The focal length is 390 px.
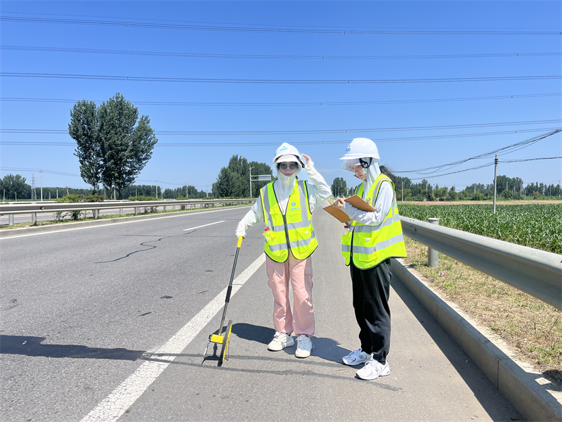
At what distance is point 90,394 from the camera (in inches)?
110

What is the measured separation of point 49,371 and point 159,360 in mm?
866

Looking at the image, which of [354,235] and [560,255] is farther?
[354,235]

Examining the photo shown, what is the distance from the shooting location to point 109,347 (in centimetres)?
366

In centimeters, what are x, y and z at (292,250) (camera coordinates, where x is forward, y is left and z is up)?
(365, -11, -37)

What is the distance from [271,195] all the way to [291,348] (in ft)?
4.99

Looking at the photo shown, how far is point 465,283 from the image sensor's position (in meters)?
5.42

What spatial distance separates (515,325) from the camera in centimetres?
366

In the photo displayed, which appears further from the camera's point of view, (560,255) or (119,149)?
(119,149)

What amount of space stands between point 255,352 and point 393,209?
1.83m

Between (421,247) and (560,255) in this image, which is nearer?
(560,255)

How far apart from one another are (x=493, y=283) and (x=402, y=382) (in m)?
3.19

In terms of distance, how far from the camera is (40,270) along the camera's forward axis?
6.95m

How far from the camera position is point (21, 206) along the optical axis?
12.5 m

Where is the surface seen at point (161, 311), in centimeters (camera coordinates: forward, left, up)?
(475, 147, -124)

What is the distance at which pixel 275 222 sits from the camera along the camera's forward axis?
146 inches

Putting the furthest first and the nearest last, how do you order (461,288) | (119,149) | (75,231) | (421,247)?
(119,149) > (75,231) > (421,247) > (461,288)

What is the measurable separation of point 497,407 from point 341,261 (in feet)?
19.6

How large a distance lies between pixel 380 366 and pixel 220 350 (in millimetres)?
1439

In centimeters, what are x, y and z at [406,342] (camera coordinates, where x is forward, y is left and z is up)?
(383, -124, -131)

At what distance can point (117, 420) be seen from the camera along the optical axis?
2.45 metres

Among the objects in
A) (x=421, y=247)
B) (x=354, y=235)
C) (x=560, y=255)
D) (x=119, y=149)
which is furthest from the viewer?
(x=119, y=149)

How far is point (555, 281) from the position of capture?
2.50 meters
